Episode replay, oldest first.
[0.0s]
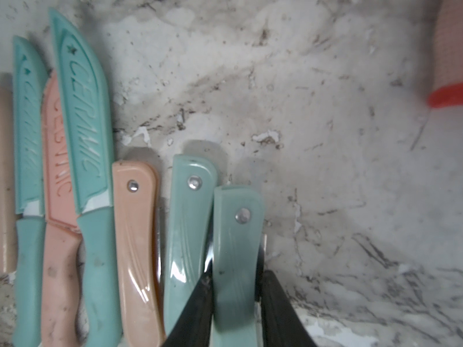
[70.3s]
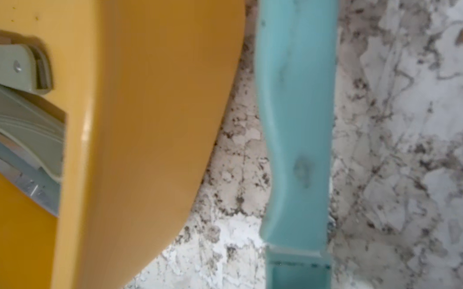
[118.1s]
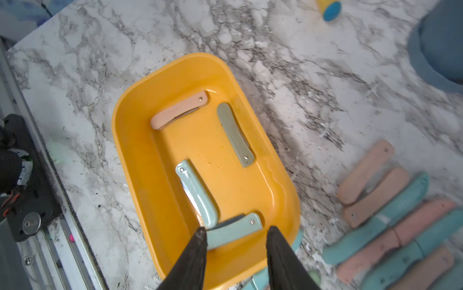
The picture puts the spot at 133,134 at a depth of 0.23 m.
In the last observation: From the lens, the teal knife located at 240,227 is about 0.22 m away.
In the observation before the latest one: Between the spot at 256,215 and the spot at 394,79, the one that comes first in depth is the spot at 394,79.
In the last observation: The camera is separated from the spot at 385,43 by 0.25 m.
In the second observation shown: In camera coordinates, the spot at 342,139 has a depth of 0.09 m.
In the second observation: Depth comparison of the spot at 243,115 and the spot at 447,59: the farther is the spot at 243,115.
